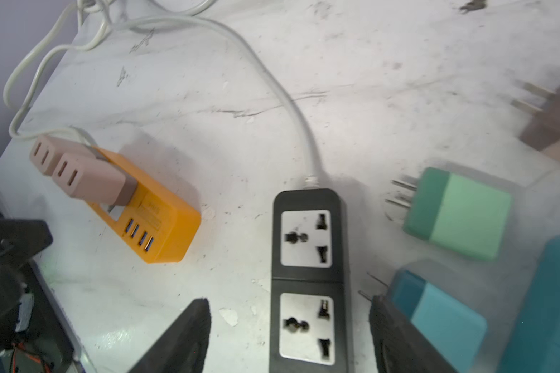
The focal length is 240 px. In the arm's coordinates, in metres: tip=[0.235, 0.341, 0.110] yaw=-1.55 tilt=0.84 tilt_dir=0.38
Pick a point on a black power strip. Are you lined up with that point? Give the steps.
Black power strip: at (311, 344)
Where the gripper would land, going straight down: (320, 288)
Error right in the picture ≈ -0.008 m
Error up in the picture ≈ -0.030 m
Picture right, in the arm's axes = (cos(yaw), sin(yaw)) = (cos(-1.55), sin(-1.55)) = (0.021, -1.000)
Picture up, in the arm's axes = (-sin(yaw), cos(yaw)) = (1.000, 0.021)
Move = error right · picture right + error up · picture up = -0.008 · (0.021, -1.000) + (-0.030) · (1.000, 0.021) = (-0.030, 0.007) m
Target = tip + move = (0.235, 0.341) + (-0.030, 0.007) = (0.205, 0.348) m
Distance to move = √((-0.030)² + 0.007²) = 0.031 m
Lined up (within 0.02 m)? 0.031 ≥ 0.02, so no
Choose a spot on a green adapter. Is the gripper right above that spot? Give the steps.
Green adapter: at (459, 210)
Where the gripper would land, going straight down: (320, 288)
Error right in the picture ≈ 0.082 m
Error up in the picture ≈ 0.041 m
Picture right, in the arm's axes = (cos(yaw), sin(yaw)) = (cos(-1.55), sin(-1.55)) = (0.021, -1.000)
Picture up, in the arm's axes = (-sin(yaw), cos(yaw)) = (1.000, 0.021)
Move = error right · picture right + error up · picture up = 0.082 · (0.021, -1.000) + 0.041 · (1.000, 0.021) = (0.043, -0.081) m
Target = tip + move = (0.235, 0.341) + (0.043, -0.081) = (0.278, 0.260) m
Distance to move = √(0.043² + (-0.081)²) = 0.092 m
Lined up (within 0.02 m)? 0.092 ≥ 0.02, so no
